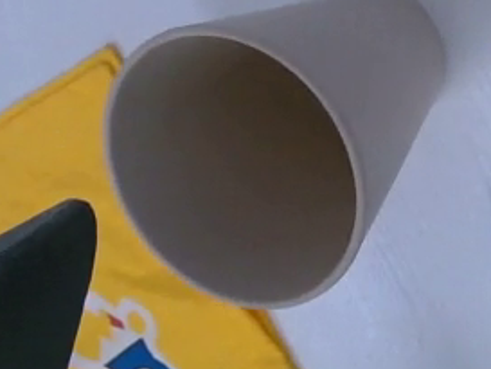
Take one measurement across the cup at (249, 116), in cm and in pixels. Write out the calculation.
Actual span ≈ 8.3 cm
Edge pixels: (129, 56), (390, 186)
Span in the image = √((390 − 129)² + (186 − 56)²) = 292 px
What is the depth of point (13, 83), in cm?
41.3
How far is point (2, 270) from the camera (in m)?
0.103
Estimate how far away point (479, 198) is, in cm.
31.0
